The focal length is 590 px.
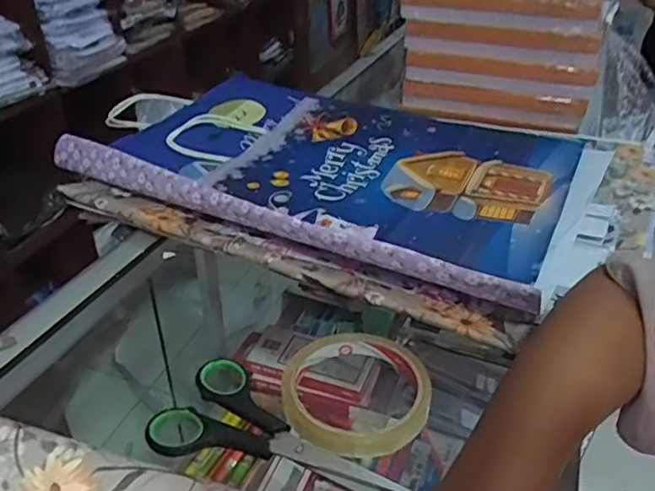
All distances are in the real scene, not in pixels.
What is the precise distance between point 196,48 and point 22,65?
1.866 ft

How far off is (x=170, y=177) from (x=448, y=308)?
26.2cm

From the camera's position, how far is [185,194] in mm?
502

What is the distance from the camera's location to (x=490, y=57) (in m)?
0.679

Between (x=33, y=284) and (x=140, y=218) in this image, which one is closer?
(x=140, y=218)

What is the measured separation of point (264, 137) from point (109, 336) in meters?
1.277

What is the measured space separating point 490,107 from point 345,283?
13.84 inches

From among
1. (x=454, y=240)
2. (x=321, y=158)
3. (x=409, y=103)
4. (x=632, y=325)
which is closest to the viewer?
(x=632, y=325)

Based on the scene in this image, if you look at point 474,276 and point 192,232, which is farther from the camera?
point 192,232

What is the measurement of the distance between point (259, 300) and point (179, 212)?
291 millimetres

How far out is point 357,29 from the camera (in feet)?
7.842

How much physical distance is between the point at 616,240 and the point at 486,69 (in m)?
0.273

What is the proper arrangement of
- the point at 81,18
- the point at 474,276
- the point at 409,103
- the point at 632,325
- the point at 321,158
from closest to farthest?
the point at 632,325, the point at 474,276, the point at 321,158, the point at 409,103, the point at 81,18

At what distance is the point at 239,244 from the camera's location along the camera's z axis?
0.471 meters

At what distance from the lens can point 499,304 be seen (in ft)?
1.337

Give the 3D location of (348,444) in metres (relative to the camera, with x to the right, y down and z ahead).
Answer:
(0.012, 0.113, 0.334)

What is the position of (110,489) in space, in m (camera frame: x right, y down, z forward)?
(-0.099, 0.111, 0.268)

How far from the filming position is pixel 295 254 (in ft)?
1.535

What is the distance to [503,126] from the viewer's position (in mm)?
675

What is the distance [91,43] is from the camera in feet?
4.175

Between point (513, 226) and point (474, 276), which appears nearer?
point (474, 276)

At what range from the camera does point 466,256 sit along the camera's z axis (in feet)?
1.512

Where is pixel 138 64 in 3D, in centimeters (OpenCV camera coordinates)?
(-46.9, -45.0, 146.3)
